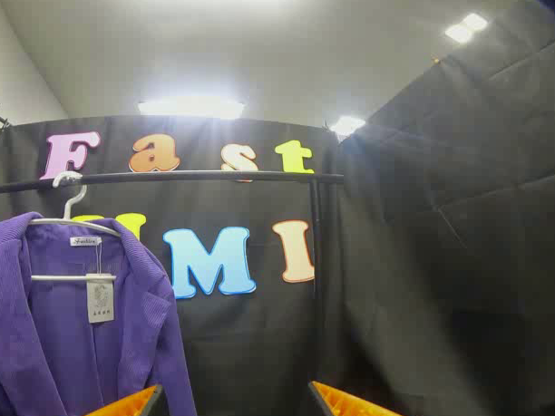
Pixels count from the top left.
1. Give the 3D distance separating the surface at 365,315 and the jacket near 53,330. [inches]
42.0
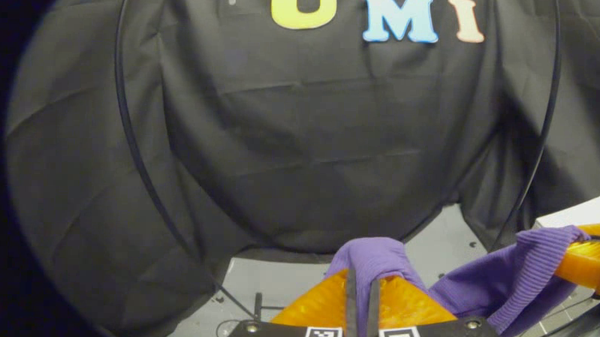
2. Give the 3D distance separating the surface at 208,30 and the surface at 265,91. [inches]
15.9
